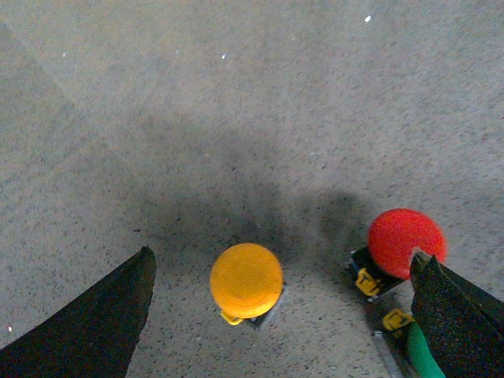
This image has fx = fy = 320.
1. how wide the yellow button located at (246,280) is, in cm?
3.6 centimeters, roughly.
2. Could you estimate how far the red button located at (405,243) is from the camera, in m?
Roughly 0.165 meters from the viewpoint.
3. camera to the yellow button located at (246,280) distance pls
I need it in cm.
About 15.2 centimeters from the camera.
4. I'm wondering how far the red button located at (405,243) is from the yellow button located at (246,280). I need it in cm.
Looks like 8.7 centimeters.
